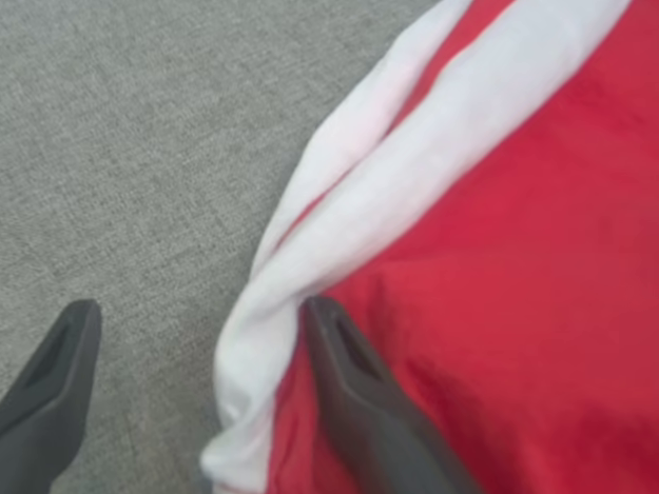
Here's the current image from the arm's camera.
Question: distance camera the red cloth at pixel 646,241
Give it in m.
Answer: 0.124 m

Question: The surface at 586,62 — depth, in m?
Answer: 0.150 m

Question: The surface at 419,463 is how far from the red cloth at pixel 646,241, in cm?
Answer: 8.2 cm

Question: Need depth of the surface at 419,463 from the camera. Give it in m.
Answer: 0.070 m

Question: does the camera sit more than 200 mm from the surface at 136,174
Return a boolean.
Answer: false

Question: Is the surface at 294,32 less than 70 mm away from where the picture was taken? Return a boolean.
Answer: false

